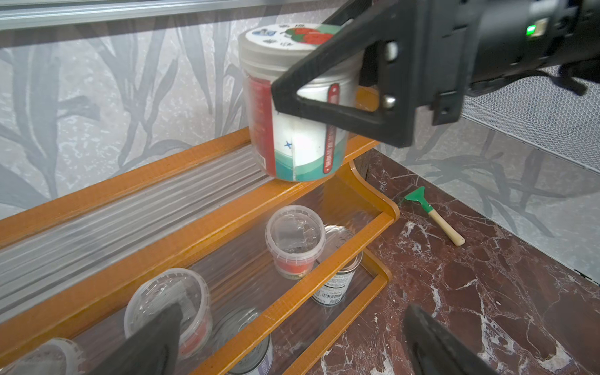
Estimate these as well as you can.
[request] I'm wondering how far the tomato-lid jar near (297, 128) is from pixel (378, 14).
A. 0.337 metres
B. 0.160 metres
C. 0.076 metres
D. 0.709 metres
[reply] C
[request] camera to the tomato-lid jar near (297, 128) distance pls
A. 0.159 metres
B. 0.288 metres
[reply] A
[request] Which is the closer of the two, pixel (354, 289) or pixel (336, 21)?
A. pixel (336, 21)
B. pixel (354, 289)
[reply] A
